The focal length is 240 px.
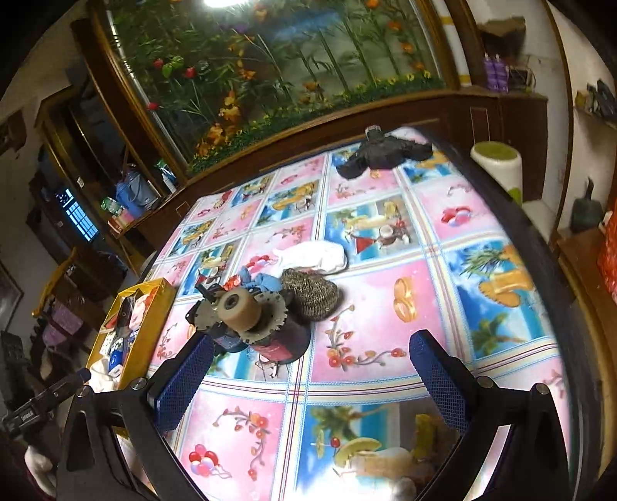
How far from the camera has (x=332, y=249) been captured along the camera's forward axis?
31.3 centimetres

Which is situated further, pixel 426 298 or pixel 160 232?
pixel 160 232

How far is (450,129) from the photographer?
1.014 metres

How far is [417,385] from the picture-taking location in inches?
6.84

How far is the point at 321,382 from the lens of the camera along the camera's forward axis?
215mm

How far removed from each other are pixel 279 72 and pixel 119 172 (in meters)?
1.799

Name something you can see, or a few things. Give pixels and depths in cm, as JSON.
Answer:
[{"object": "white cloth", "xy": [316, 256], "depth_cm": 32.4}, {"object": "steel scourer", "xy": [312, 295], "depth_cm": 25.3}, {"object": "dark gadget", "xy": [380, 152], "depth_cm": 43.3}]

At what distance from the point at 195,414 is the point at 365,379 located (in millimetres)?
218

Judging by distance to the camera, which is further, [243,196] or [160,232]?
[160,232]

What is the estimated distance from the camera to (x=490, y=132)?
34.18 inches

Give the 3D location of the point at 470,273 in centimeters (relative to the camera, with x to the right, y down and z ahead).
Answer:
(17.3, 0.9, 21.9)

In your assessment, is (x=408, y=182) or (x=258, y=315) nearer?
(x=258, y=315)

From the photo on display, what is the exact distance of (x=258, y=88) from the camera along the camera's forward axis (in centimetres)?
104.4

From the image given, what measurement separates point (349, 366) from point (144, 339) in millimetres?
345

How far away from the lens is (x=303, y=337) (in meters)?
0.246

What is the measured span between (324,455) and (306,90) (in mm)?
1447

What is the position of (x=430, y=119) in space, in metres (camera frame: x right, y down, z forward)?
(0.644, -0.794, 1.003)

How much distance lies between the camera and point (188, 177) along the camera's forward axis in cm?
144.6
